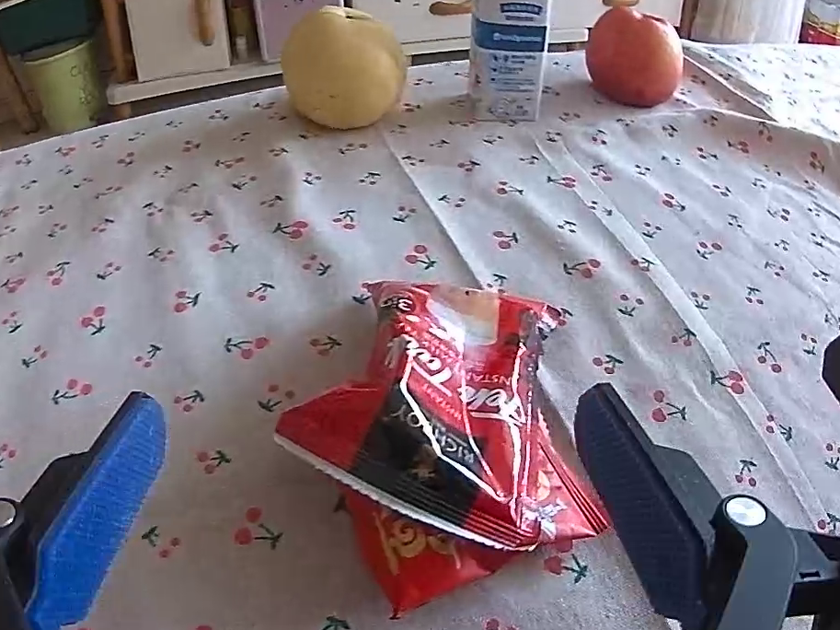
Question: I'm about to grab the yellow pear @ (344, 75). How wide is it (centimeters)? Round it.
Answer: Just about 8 cm.

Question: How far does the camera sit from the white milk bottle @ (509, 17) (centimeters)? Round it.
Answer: Its depth is about 32 cm.

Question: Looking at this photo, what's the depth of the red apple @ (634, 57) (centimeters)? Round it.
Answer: 36 cm, roughly.

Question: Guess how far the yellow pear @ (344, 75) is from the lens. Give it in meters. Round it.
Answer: 0.33 m, roughly.

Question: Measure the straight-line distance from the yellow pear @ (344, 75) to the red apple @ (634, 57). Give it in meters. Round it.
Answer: The distance is about 0.21 m.

